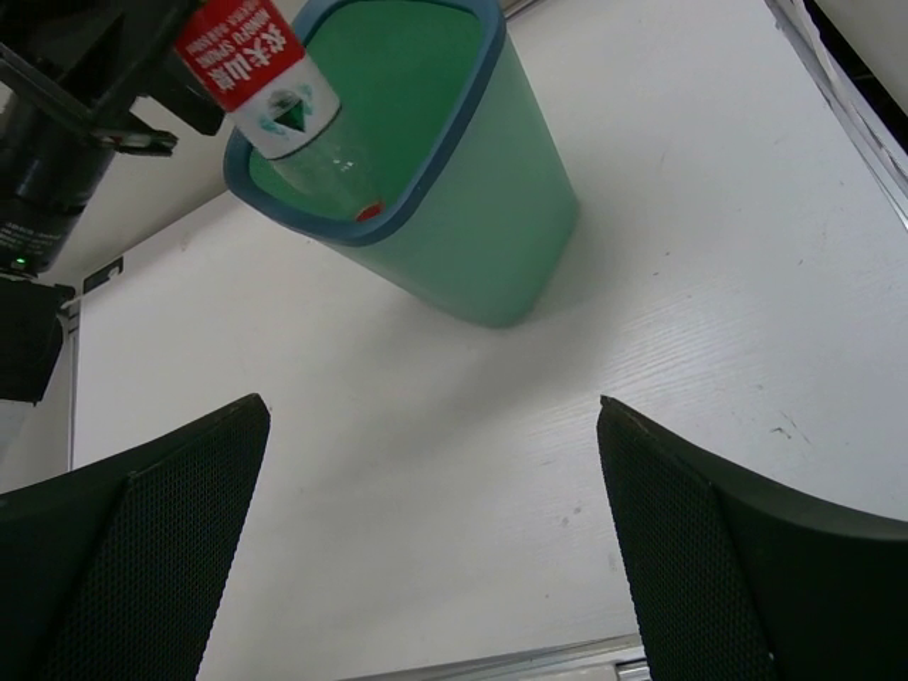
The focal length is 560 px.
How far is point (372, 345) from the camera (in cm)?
66.2
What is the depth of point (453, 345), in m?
0.612
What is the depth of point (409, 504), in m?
0.587
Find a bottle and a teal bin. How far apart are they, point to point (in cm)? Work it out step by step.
Bottle: at (237, 46), depth ≈ 29.9 cm
Teal bin: at (471, 233), depth ≈ 42.3 cm
Offset across the image ≈ 15.2 cm
Depth offset = 42.3 − 29.9 = 12.4 cm
Straight-line distance = √(offset across the image² + depth offset²) = √(15.2² + 12.4²) = 19.6 cm
